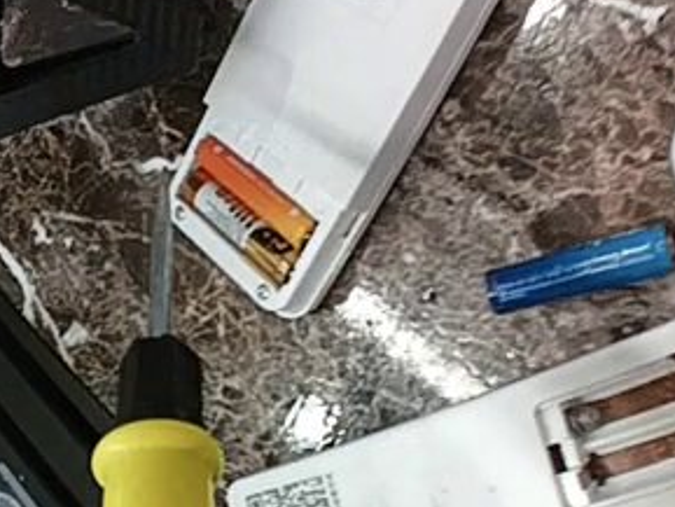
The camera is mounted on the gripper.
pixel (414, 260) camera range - 0.195 m
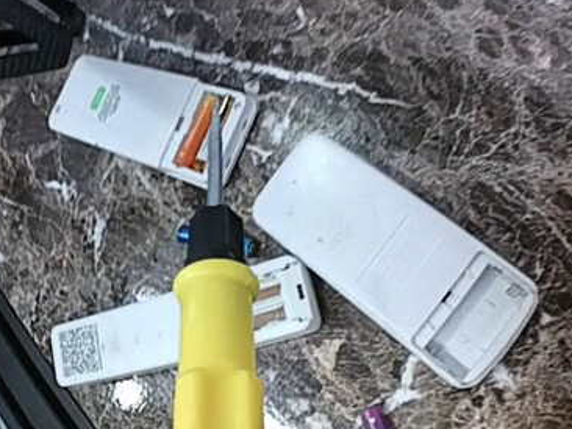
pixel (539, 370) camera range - 0.209 m
